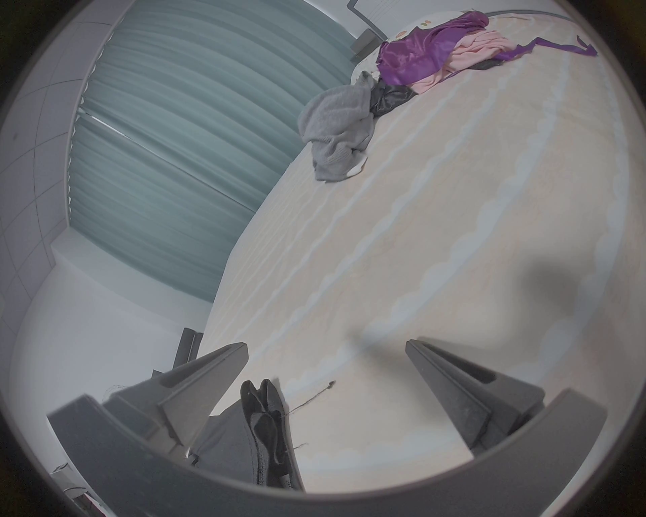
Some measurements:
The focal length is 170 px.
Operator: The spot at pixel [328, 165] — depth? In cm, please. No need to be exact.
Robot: 25 centimeters
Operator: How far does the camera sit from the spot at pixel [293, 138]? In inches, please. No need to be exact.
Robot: 48 inches
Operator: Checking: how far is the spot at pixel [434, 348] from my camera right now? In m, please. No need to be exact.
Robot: 0.07 meters
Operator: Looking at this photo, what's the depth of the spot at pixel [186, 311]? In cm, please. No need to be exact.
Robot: 191 centimeters
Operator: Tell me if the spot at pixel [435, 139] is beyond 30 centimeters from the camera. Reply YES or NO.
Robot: NO
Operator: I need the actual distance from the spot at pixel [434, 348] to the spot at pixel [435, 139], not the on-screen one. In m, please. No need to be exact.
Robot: 0.20 meters
